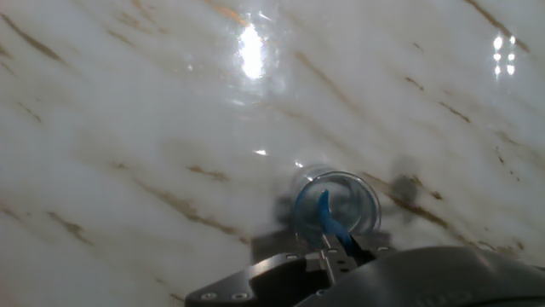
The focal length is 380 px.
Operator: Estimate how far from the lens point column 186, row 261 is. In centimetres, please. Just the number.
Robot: 40
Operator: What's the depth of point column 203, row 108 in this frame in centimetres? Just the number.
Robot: 39
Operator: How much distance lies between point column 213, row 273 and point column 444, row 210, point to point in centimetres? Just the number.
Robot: 25
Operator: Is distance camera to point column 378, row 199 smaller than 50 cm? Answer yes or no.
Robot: yes
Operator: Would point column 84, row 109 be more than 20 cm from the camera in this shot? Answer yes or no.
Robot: yes
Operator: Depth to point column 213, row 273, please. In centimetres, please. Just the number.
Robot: 40
